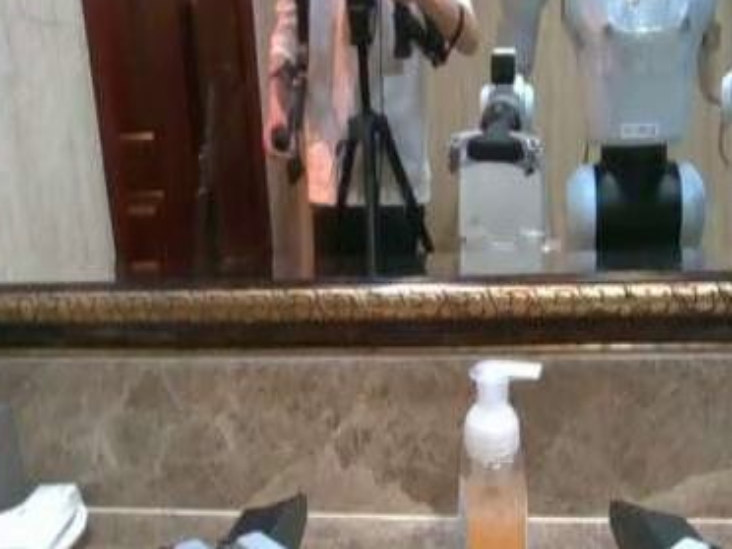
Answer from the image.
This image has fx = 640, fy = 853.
Relative to the camera, is pixel x=44, y=211 nearer than pixel x=215, y=235? Answer yes or no.
yes
In this picture, how far from the camera is pixel x=323, y=168? Roughly is fine. Reply in plain English.
1494 millimetres or so.
Which is closer: pixel x=60, y=166, pixel x=532, y=353? Reply in plain English.
Going with pixel x=532, y=353.
Depth of pixel x=48, y=95 from the viewer? Roughly is fine. Reply in plain English.
It's about 1169 millimetres away.
Camera-to-pixel x=719, y=386 range? Roughly is fine. Reply in plain English.
It's 531 millimetres away.
